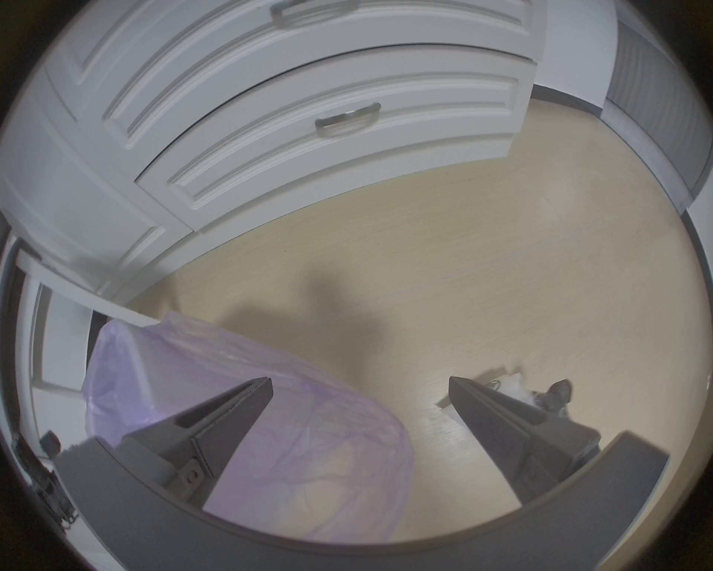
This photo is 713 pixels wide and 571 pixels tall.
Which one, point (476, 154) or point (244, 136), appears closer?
point (244, 136)

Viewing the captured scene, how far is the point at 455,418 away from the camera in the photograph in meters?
0.213

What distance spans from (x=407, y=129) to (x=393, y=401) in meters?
0.452

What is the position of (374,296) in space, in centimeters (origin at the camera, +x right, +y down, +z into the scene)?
(2.9, 1.6, 30.8)

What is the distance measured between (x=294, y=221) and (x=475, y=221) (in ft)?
1.235

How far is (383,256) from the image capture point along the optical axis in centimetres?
33.1

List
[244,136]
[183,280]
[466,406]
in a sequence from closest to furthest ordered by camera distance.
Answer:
[466,406] → [244,136] → [183,280]

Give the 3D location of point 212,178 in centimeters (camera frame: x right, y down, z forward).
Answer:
(-26.5, -19.7, 27.4)

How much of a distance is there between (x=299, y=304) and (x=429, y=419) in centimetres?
27.5

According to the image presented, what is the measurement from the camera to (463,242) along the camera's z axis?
12.16 inches

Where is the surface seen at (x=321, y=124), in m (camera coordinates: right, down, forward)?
(-0.057, -0.259, 0.251)

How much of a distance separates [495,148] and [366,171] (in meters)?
0.329

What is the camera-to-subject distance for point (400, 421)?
0.755ft

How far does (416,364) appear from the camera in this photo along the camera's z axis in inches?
10.09

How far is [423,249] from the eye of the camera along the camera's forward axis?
320mm

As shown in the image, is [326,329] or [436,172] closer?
[326,329]

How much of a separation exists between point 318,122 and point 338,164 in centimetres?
9.8

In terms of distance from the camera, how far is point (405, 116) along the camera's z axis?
263 millimetres

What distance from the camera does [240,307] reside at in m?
0.353

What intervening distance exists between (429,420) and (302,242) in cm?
38.0

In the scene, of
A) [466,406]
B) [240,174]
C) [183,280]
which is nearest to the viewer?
[466,406]

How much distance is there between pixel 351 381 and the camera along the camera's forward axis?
0.871 feet

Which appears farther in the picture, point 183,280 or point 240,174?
point 183,280
